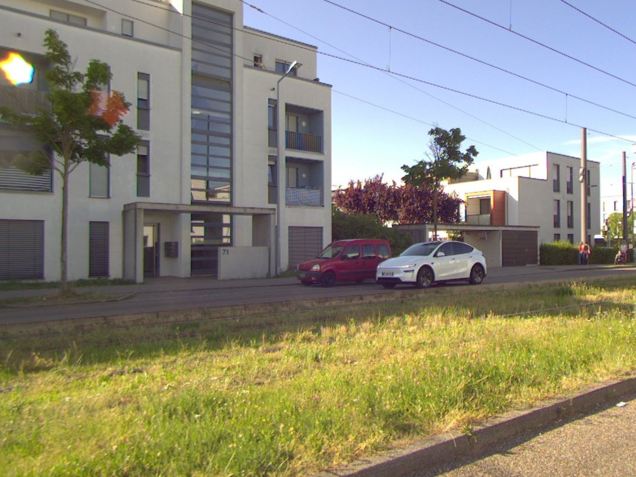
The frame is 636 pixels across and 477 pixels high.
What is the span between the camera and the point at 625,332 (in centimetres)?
688

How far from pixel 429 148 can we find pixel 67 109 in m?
15.6

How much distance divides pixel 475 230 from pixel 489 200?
26.5ft

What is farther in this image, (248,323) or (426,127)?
(426,127)

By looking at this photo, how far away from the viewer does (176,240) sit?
23963 millimetres

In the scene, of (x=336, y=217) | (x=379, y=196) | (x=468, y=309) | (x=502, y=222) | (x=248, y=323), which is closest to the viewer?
(x=248, y=323)

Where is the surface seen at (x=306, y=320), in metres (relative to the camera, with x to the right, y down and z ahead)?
(-0.21, 1.43, 9.57)

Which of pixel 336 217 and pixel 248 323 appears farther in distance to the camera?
pixel 336 217

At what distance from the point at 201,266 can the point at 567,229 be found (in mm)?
34498

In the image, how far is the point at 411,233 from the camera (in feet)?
100.0

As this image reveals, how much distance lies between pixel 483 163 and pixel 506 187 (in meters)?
7.83

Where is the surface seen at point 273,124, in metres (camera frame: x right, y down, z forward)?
(-2.28, -5.61, 26.90)

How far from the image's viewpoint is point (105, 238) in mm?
22093

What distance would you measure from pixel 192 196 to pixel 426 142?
11101 millimetres

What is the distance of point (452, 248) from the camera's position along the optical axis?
1825cm

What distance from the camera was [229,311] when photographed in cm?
1139

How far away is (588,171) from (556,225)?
7.68 m

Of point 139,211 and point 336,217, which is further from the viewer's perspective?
point 336,217

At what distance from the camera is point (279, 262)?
88.6ft

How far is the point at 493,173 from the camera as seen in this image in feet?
154

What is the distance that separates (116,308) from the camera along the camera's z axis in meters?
12.1

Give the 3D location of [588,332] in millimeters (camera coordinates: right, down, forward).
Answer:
(3495, 1171, 6576)

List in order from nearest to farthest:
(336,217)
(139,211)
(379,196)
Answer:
(139,211) < (336,217) < (379,196)
